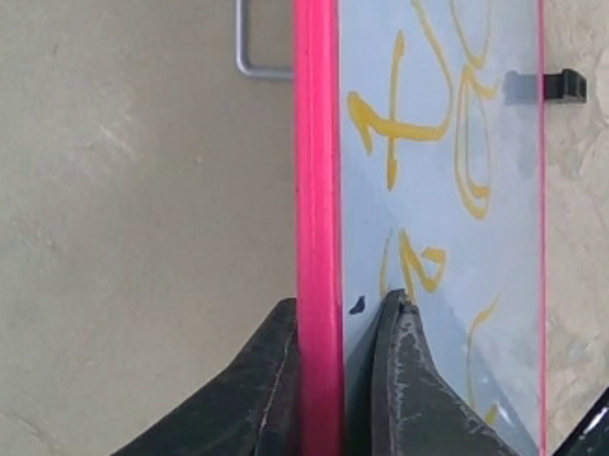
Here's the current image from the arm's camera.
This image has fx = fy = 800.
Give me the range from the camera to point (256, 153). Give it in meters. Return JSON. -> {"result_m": 0.371}
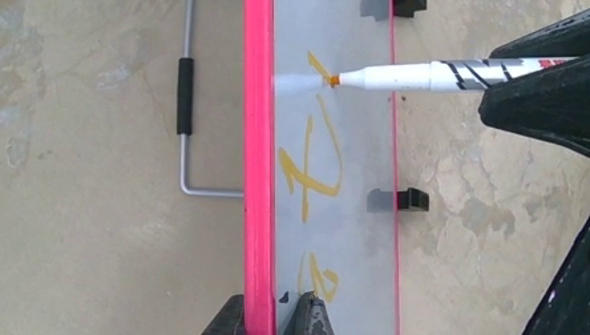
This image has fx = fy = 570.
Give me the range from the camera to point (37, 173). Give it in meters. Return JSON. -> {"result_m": 0.368}
